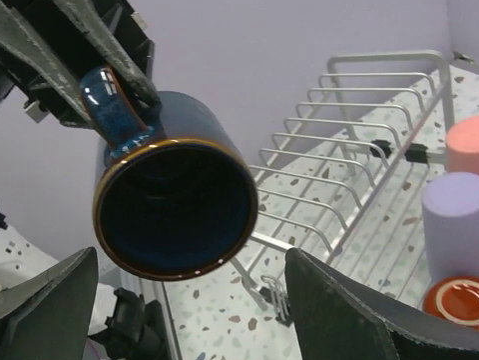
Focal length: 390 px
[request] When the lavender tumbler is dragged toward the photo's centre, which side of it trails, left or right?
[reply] Right.
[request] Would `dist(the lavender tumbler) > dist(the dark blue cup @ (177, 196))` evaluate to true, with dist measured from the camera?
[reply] Yes.
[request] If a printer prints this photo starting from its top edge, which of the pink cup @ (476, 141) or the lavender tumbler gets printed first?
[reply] The pink cup.
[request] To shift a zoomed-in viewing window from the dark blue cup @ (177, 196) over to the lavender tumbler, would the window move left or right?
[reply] Right.
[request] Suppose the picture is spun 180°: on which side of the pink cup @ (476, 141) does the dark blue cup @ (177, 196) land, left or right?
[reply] Right.
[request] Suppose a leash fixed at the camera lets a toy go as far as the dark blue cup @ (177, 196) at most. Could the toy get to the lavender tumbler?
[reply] No.
